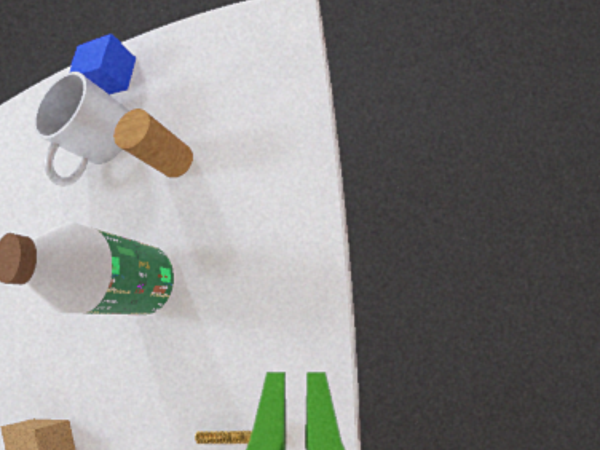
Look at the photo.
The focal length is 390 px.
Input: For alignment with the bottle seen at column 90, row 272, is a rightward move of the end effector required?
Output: Nope
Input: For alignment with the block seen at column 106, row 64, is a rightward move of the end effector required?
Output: Nope
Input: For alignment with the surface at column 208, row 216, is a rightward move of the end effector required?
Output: Nope
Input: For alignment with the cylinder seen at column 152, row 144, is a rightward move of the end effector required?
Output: Nope
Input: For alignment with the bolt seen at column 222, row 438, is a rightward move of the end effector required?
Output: Nope
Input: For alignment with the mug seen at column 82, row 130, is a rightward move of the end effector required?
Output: Nope
